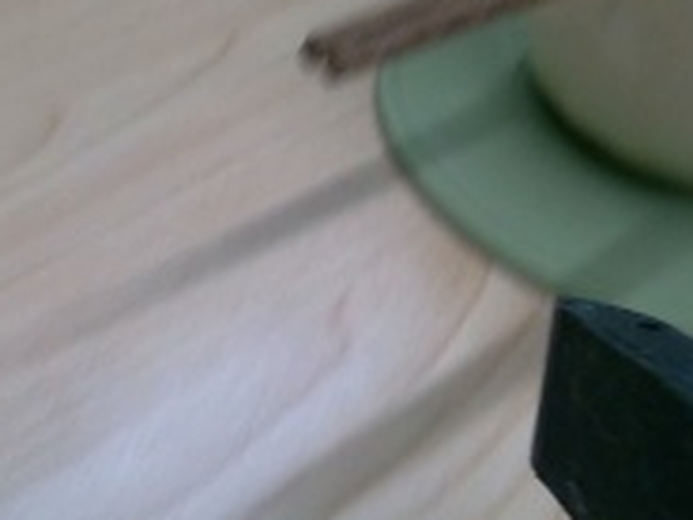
1. Is the camera more than 40 cm away from the saucer located at (585, 209)?
1) No
2) Yes
1) No
2. Depth estimate for the surface at (461, 77), please.
1) 46.6 cm
2) 86.4 cm
3) 25.1 cm
4) 13.6 cm
3) 25.1 cm
3. If I'm looking through this camera, how far away is the surface at (502, 167)?
1) 22.7 cm
2) 32.1 cm
3) 16.0 cm
4) 11.3 cm
1) 22.7 cm
4. What distance is the surface at (163, 5) from the camera at?
1) 39.5 cm
2) 59.7 cm
3) 26.2 cm
4) 90.1 cm
3) 26.2 cm
5. the surface at (175, 374) further from lens than the surface at (239, 152)
1) No
2) Yes
1) No
